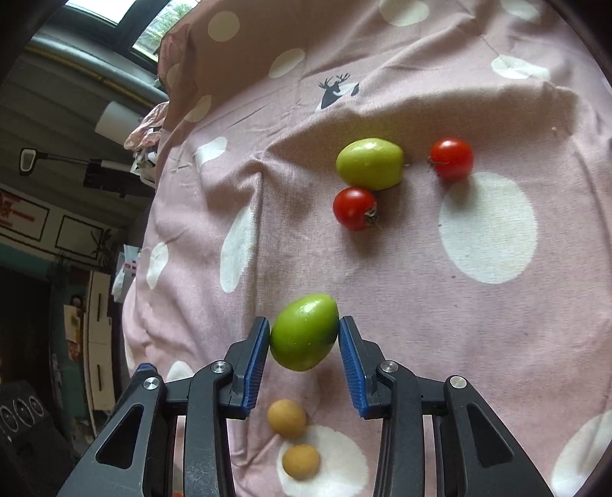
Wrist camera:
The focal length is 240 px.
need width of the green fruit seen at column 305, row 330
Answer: Somewhere near 3.2 centimeters.
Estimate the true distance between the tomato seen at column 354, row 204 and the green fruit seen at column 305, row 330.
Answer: roughly 7.6 centimeters
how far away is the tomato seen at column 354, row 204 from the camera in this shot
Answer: 13.3 centimeters.
